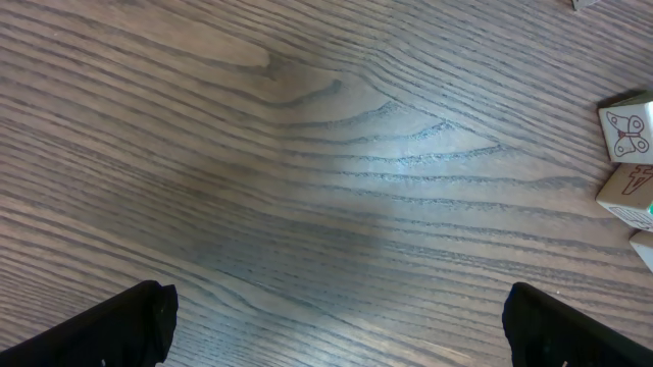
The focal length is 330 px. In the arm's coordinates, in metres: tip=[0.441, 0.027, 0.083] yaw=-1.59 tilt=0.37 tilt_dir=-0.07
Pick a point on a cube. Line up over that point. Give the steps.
Cube: pixel (624, 198)
Spot straight below the gripper: (322, 231)
Gap right in the image ≈ 0.154 m
Gap up in the image ≈ 0.023 m
Image right, in the arm's axes = (cos(yaw), sin(yaw)) = (cos(-1.59), sin(-1.59)) = (-0.019, -1.000)
Image up, in the arm's axes = (-sin(yaw), cos(yaw)) = (1.000, -0.019)
Move = gap right * image right + gap up * image up = 0.154 * (-0.019, -1.000) + 0.023 * (1.000, -0.019) = (0.020, -0.154) m
New position = tip + move = (0.441, 0.027) + (0.020, -0.154) = (0.461, -0.127) m
Length of the move = sqrt(0.020^2 + (-0.154)^2) = 0.155 m
Lined up before the move (within 0.02 m)? 0.155 >= 0.02, so no
